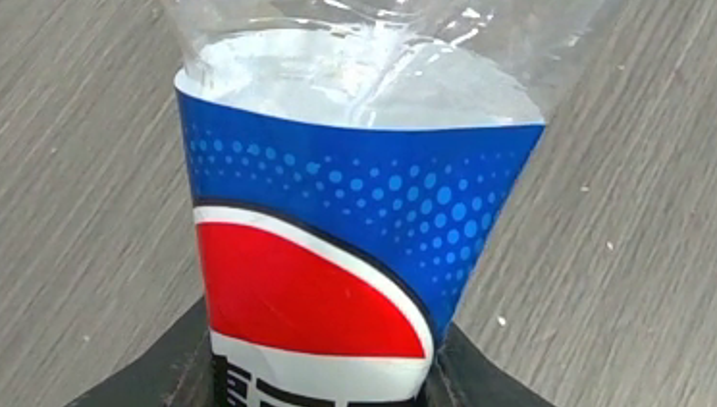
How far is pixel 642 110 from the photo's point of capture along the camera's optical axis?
0.327 metres

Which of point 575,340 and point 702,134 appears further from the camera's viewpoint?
point 702,134

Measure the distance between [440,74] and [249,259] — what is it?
3.0 cm

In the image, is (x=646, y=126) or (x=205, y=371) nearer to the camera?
(x=205, y=371)

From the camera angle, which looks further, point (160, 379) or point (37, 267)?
point (37, 267)

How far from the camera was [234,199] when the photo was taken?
0.096 metres

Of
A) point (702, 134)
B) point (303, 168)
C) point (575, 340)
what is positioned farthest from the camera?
point (702, 134)

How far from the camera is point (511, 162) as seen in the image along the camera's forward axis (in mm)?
101

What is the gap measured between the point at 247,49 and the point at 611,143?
0.252 meters

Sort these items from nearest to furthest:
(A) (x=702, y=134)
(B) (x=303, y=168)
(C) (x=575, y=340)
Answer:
(B) (x=303, y=168) → (C) (x=575, y=340) → (A) (x=702, y=134)

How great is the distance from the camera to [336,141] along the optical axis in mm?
91

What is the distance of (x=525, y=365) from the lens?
28.7cm

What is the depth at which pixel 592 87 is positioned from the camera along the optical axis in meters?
0.332

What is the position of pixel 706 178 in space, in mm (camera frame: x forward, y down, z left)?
(315, -9, -130)

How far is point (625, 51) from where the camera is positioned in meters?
0.338

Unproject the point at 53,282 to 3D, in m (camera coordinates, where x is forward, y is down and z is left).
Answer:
(0.300, 0.029, 0.112)

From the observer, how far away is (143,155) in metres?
0.321

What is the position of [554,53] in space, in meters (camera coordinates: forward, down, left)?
(0.097, -0.017, -0.022)

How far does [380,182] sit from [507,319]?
21.1 centimetres

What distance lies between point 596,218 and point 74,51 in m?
0.218

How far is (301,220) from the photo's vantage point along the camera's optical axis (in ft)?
0.306

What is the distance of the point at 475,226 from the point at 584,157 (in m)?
0.230

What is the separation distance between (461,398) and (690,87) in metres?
0.272
